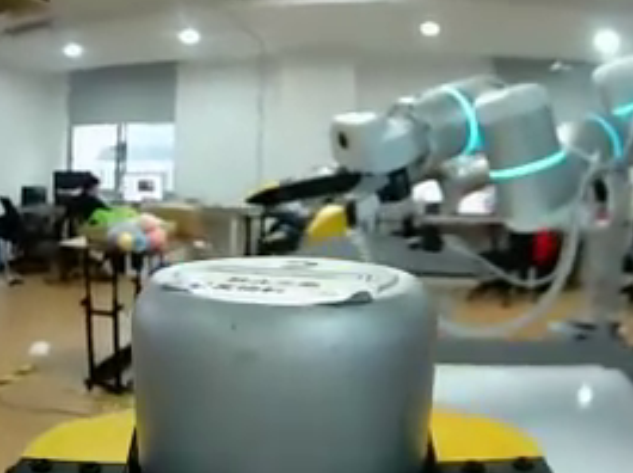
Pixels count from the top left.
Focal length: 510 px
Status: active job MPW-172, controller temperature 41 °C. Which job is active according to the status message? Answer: The active job is MPW-172.
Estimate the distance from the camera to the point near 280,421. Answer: 0.07 metres
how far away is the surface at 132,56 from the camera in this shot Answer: 4.82 metres
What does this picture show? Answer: A wrist or gripper camera looks past a grey rounded cylinder with a printed label on top, between yellow-tipped fingers, towards a pale robot arm with glowing cyan rings in an office-like room.
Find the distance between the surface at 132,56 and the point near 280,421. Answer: 5.46 metres
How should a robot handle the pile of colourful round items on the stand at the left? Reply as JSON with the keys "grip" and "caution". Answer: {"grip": "pick them up one at a time with a light grip", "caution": "avoid knocking the others off the stand"}
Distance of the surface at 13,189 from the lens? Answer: 4.95 metres
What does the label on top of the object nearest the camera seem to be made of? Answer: It looks like paper or thin plastic film.
